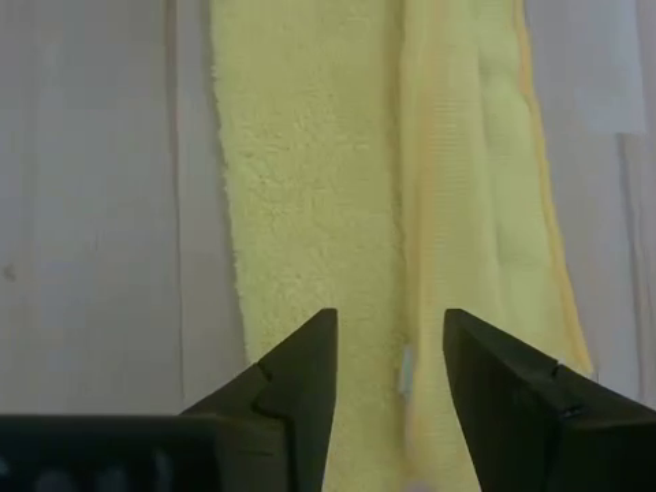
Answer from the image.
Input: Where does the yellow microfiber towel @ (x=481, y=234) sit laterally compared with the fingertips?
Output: Probably 4.3 centimeters to the right.
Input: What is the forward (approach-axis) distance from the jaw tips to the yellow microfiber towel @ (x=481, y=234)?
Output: Approximately 7.7 centimeters.
